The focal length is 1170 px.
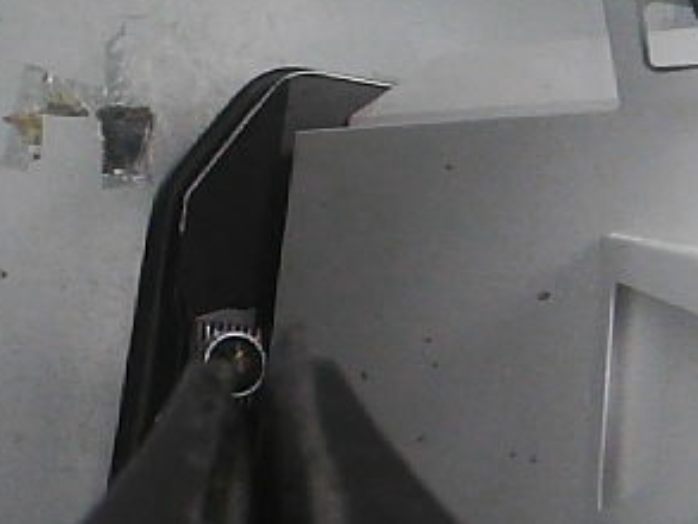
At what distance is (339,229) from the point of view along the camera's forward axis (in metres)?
0.862

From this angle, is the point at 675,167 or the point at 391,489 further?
the point at 675,167

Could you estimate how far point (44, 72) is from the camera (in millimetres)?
1086

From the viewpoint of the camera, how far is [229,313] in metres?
1.014

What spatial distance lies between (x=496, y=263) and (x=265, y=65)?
0.529m

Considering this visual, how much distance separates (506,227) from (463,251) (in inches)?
1.58

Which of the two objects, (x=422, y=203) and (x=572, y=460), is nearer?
(x=572, y=460)

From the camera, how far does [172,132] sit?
1115 millimetres

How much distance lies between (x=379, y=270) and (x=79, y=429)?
15.91 inches

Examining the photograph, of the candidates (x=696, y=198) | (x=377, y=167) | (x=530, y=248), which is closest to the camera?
(x=696, y=198)

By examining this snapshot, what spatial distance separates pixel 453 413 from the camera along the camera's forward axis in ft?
2.272

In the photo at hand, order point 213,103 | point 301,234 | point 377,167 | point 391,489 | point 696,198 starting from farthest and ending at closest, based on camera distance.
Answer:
point 213,103
point 301,234
point 377,167
point 696,198
point 391,489

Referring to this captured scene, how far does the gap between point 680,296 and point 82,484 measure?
73.7 cm

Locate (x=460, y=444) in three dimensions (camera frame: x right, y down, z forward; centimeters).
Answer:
(6.3, 10.3, 68.0)

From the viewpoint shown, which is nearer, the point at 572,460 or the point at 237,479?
the point at 237,479

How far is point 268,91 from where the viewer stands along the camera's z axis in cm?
105.4

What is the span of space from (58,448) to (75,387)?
5.6 centimetres

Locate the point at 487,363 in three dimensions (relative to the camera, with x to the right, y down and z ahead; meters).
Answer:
(0.078, 0.057, 0.674)

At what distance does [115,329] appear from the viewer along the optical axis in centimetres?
108.2

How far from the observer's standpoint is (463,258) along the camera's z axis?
713mm

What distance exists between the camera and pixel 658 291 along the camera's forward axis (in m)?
0.483

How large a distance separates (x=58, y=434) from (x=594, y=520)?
614 millimetres

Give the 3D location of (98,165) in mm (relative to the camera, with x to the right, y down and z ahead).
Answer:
(-237, -91, 1092)
